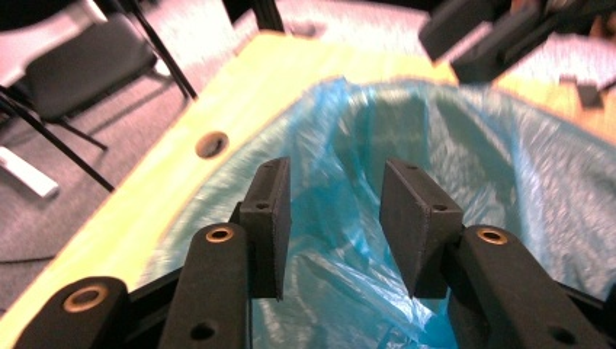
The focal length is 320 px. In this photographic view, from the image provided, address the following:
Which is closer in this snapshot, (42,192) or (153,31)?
(153,31)

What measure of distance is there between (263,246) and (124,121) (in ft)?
5.386

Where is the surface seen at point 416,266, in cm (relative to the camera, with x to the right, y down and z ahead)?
(2.7, 2.3, 8.0)

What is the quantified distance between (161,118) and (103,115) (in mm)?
307

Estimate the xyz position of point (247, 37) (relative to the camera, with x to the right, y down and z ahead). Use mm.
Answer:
(-314, -716, 1635)

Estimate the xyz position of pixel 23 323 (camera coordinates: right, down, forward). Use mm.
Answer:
(-315, 165, 348)

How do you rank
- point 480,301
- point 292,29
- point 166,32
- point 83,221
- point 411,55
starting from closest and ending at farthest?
point 480,301
point 411,55
point 83,221
point 292,29
point 166,32

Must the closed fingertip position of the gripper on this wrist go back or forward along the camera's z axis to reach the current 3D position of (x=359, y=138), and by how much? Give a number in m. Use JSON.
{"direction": "forward", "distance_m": 0.063}

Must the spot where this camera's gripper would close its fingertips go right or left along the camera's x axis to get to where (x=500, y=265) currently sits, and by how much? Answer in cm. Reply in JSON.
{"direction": "right", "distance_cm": 2.8}

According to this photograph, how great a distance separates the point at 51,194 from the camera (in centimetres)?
128.3

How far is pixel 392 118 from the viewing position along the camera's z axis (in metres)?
0.173

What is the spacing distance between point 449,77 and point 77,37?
1187mm

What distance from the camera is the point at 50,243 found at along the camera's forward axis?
115.8 centimetres

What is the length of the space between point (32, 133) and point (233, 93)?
158.9 cm

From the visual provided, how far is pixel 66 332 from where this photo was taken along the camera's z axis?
0.048 meters

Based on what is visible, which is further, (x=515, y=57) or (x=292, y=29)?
(x=292, y=29)

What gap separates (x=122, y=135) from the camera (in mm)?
1406

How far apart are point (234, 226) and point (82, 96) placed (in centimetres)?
103.3

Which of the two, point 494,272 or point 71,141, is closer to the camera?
point 494,272

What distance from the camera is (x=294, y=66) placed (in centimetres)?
50.2

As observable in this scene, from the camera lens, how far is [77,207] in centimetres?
122.7

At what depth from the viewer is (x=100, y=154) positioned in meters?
1.366

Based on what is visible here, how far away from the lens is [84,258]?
1.242 ft

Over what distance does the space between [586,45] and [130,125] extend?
74.11 inches

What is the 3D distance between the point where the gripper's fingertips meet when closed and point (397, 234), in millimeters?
28

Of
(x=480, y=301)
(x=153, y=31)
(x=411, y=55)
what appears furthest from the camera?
(x=153, y=31)

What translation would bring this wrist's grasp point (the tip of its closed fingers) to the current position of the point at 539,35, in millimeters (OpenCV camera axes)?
(98, -72, 32)
